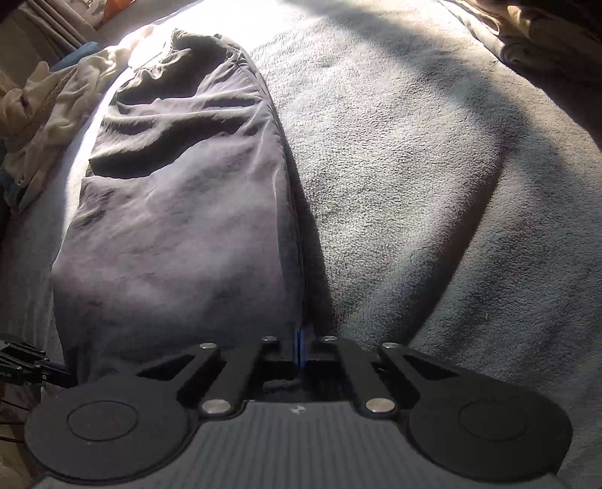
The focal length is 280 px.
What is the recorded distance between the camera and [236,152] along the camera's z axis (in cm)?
22.2

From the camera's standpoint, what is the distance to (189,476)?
0.04 meters

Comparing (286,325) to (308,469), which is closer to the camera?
(308,469)

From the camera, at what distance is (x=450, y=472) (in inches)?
1.31

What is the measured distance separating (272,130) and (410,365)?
0.20 m

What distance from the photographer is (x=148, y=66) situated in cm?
42.8

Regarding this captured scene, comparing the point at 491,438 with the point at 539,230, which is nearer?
the point at 491,438

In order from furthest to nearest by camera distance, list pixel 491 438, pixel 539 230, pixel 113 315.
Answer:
1. pixel 113 315
2. pixel 539 230
3. pixel 491 438

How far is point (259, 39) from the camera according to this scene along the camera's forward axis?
1.027 ft

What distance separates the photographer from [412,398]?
0.200 ft

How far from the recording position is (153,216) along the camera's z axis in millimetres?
236

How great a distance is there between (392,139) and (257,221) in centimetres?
12.2

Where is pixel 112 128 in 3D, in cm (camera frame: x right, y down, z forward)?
(-25.5, -17.6, 29.1)

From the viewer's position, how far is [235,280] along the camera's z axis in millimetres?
191

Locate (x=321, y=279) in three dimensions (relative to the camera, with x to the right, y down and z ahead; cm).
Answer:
(1.5, 1.4, 18.0)

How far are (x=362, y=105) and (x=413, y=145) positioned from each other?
0.210ft

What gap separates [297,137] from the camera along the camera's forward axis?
8.76 inches

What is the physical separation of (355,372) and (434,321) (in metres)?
0.10

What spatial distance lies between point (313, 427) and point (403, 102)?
245 millimetres

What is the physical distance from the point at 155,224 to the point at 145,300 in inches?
2.77

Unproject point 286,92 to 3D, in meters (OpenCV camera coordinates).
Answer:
(-0.013, -0.168, 0.251)

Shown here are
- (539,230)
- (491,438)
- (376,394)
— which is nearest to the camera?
(491,438)

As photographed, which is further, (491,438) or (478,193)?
(478,193)
